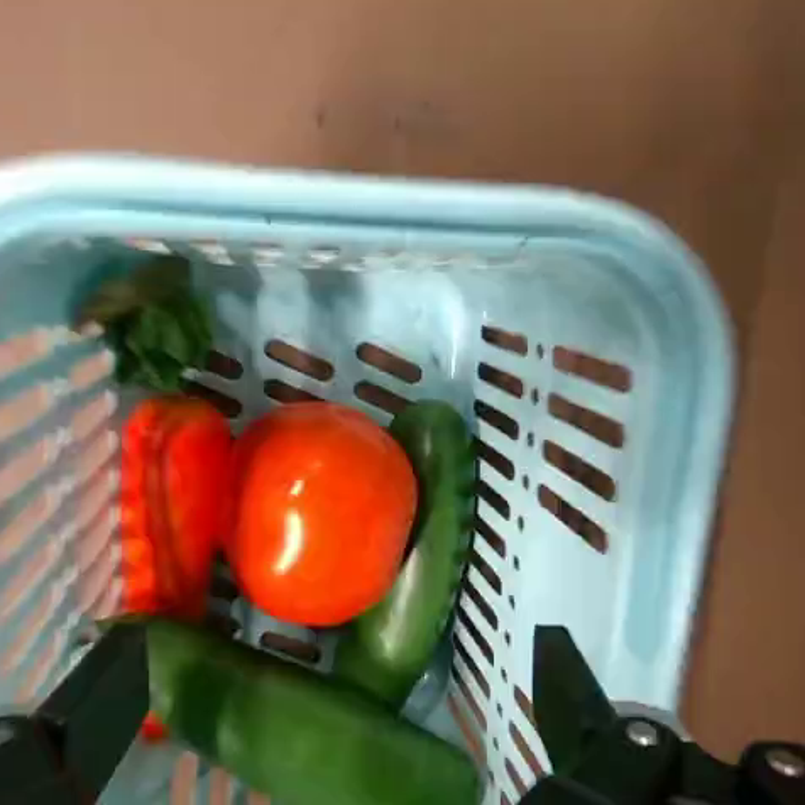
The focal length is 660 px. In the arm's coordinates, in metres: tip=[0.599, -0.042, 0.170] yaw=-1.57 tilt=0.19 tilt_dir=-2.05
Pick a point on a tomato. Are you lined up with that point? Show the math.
Tomato: at (323, 513)
Going straight down, the gripper lands at: (317, 503)
Error right in the picture ≈ 0.002 m
Error up in the picture ≈ -0.004 m
Picture right, in the arm's axes = (cos(yaw), sin(yaw)) = (cos(-1.57), sin(-1.57)) = (0.001, -1.000)
Picture up, in the arm's axes = (-sin(yaw), cos(yaw)) = (1.000, 0.001)
Move = error right × picture right + error up × picture up = 0.002 × (0.001, -1.000) + (-0.004) × (1.000, 0.001) = (-0.004, -0.002) m
Target = tip + move = (0.599, -0.042) + (-0.004, -0.002) = (0.595, -0.044) m
Distance to move = √((-0.004)² + (-0.002)²) = 0.004 m
Lined up (within 0.02 m)? 0.004 < 0.02, so yes
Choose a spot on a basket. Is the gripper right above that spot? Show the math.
Basket: at (650, 503)
Going straight down, the gripper lands at: (317, 503)
Error right in the picture ≈ 0.087 m
Error up in the picture ≈ 0.020 m
Picture right, in the arm's axes = (cos(yaw), sin(yaw)) = (cos(-1.57), sin(-1.57)) = (0.001, -1.000)
Picture up, in the arm's axes = (-sin(yaw), cos(yaw)) = (1.000, 0.001)
Move = error right × picture right + error up × picture up = 0.087 × (0.001, -1.000) + 0.020 × (1.000, 0.001) = (0.020, -0.087) m
Target = tip + move = (0.599, -0.042) + (0.020, -0.087) = (0.619, -0.129) m
Distance to move = √(0.020² + (-0.087)²) = 0.089 m
Lined up (within 0.02 m)? 0.089 ≥ 0.02, so no
